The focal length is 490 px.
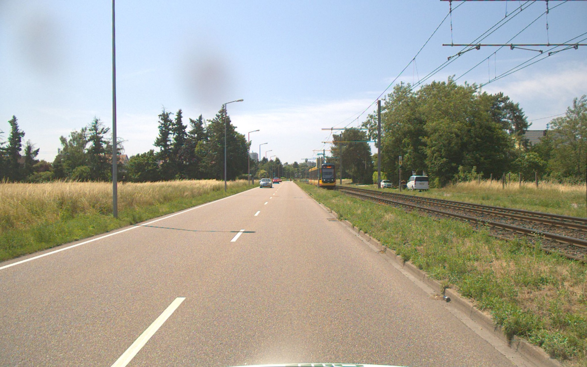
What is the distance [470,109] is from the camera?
56.2 meters

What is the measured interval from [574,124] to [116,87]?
180 feet

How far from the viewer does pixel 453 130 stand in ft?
182

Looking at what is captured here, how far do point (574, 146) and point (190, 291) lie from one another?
60.9 meters

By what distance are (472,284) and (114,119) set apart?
571 inches

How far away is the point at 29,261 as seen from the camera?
923cm

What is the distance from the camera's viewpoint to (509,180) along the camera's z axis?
43.8m

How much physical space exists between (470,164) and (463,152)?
1.60 meters

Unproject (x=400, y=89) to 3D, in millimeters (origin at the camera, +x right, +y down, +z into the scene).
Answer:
(16498, -13986, 79869)

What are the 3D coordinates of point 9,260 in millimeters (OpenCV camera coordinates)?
(-5466, 1432, 9324)

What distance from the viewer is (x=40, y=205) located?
51.5 ft

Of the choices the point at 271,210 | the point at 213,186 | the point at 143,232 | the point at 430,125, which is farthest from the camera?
the point at 430,125

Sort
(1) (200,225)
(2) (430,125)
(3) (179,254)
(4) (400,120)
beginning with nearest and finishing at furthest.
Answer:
(3) (179,254) → (1) (200,225) → (2) (430,125) → (4) (400,120)

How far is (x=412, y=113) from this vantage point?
224 feet

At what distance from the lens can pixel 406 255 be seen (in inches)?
355

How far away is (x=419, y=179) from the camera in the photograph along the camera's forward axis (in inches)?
2387

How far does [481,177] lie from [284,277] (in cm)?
4803

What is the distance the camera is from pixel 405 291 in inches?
269

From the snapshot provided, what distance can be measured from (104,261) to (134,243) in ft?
8.78

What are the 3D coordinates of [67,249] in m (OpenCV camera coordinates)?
(-5.02, 1.42, 10.73)

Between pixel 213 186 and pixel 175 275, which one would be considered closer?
pixel 175 275

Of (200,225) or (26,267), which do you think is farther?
(200,225)

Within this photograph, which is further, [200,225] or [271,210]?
[271,210]
